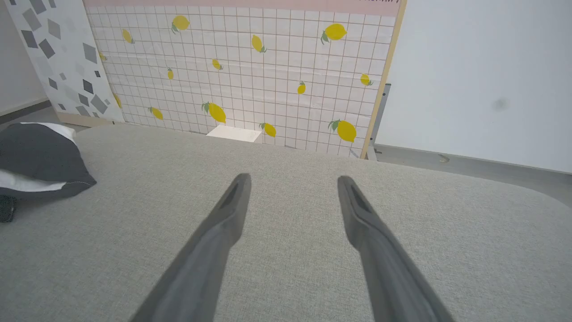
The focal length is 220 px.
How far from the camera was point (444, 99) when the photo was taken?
3.045 feet

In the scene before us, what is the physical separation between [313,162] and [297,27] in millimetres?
586

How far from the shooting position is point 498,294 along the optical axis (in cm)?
21.2

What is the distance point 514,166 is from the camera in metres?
0.994

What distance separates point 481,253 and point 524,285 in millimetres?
47

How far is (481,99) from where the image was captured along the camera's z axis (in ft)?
2.924

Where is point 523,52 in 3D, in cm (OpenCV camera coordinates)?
(90.2, -40.4, 77.4)

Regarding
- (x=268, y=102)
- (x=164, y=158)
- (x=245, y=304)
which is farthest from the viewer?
(x=268, y=102)

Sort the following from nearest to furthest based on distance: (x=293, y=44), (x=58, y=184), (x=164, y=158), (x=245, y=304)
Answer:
1. (x=245, y=304)
2. (x=58, y=184)
3. (x=164, y=158)
4. (x=293, y=44)

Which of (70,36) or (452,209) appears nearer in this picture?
(452,209)

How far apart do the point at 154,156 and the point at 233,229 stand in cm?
39.3

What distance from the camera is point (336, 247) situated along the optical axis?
249 mm

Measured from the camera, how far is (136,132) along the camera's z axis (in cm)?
50.3

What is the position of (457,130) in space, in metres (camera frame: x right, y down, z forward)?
(0.786, -0.133, 0.980)

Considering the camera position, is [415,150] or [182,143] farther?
[415,150]

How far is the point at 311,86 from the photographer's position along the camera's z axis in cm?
85.7

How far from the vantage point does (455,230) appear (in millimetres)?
284

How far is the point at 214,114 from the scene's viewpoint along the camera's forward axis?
103.9 cm

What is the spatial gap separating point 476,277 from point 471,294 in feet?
0.088

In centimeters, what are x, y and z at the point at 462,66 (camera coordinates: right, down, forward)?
(70.9, -37.1, 85.1)

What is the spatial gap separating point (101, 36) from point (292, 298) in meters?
1.320

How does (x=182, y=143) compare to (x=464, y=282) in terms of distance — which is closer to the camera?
(x=464, y=282)

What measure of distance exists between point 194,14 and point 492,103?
1.252 m
